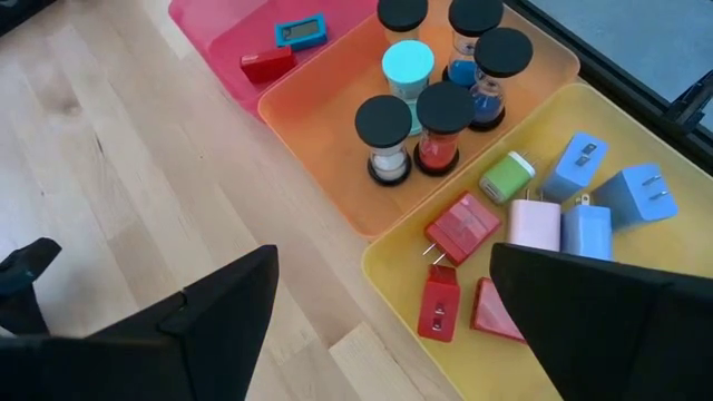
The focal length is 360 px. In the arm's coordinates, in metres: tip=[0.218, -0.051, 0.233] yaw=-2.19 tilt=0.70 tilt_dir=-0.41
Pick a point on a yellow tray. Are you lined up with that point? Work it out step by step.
Yellow tray: at (624, 117)
Spot straight below the gripper: (411, 303)
Gap right in the image: about 0.185 m
Gap up in the image: about 0.145 m
Image right, in the arm's axes = (cos(yaw), sin(yaw)) = (cos(-2.19), sin(-2.19)) = (-0.580, -0.814)
Image up, in the arm's axes = (-sin(yaw), cos(yaw)) = (0.814, -0.580)
Move = gap right * image right + gap up * image up = 0.185 * (-0.580, -0.814) + 0.145 * (0.814, -0.580) = (0.011, -0.235) m
Goal = tip + move = (0.218, -0.051) + (0.011, -0.235) = (0.229, -0.286) m
Length of the move = sqrt(0.011^2 + (-0.235)^2) = 0.235 m
Lined up (within 0.02 m)? 0.235 >= 0.02, so no
